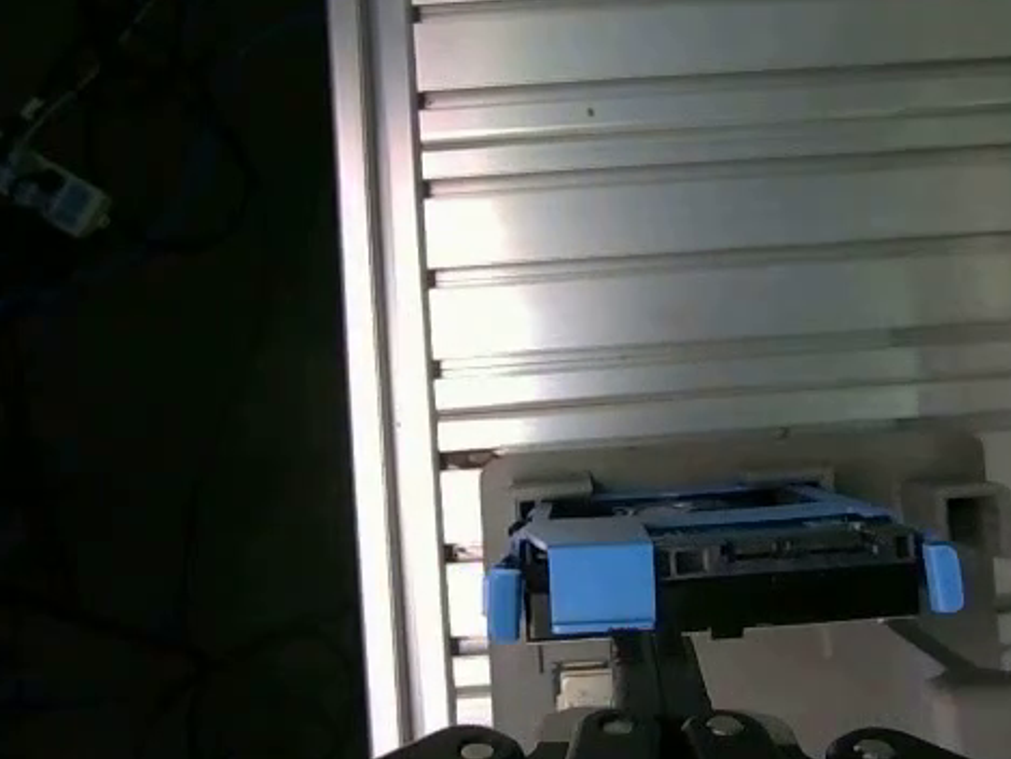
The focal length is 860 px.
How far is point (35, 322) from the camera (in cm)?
117.9
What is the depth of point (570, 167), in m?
0.376
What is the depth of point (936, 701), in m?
0.228
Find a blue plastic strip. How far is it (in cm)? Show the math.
Position in the image: (943, 559)
Edge pixels: (939, 542), (948, 613)
Size in the image = √((948 − 939)² + (613 − 542)²) = 72 px
Real size ≈ 1.7 cm
Depth = focal length × real size ÷ size in the image = 860 × 1.7 ÷ 72 = 20.3 cm
